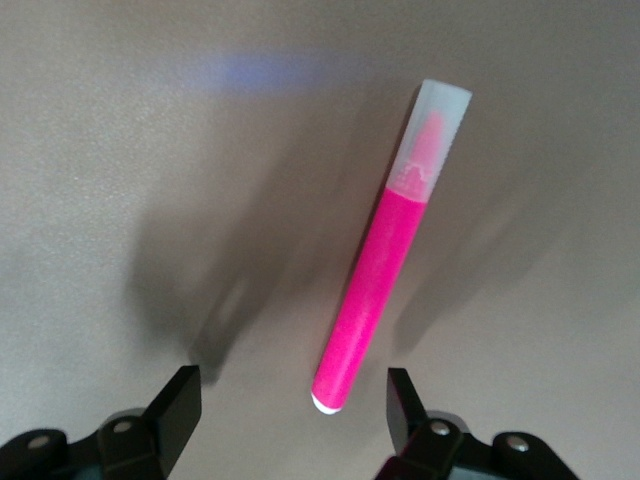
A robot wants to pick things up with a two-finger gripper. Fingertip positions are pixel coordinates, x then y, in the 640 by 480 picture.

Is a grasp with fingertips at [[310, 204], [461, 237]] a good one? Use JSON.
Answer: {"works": true}

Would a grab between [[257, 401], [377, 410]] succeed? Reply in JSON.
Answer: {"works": false, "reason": "slips"}

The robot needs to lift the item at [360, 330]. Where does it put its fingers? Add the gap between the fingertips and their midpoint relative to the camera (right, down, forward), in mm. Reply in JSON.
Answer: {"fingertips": [[325, 262], [416, 279]], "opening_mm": 37, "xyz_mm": [19, 11, 145]}

